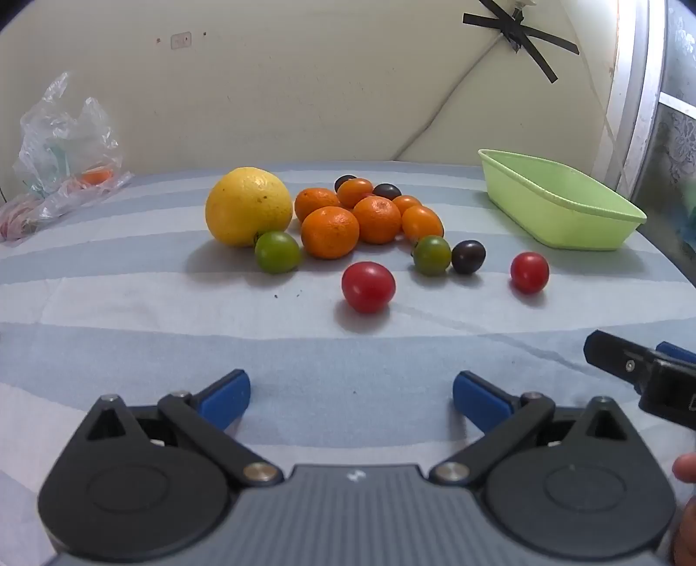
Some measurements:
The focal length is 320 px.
How far off is the small green tomato at <277, 251> from whoever took this picture?
Answer: 204 mm
How far off is the soft cloth at <130, 304> from whoever took this picture?
Answer: 187 mm
How far off is the big round yellow citrus fruit at <249, 207> from whoever took this picture?
Answer: 205 mm
How far off is the spot at <225, 149> from whoever took this picture?
Answer: 434 mm
How far off is the spot at <294, 461> from whoever took this picture?
Answer: 123 mm
How far off is the spot at <371, 439> from whoever took this picture?
Answer: 133 mm
I need the actual distance from the soft cloth at <130, 304> to the spot at <401, 231>, not the on-screen one.
Answer: 218 mm
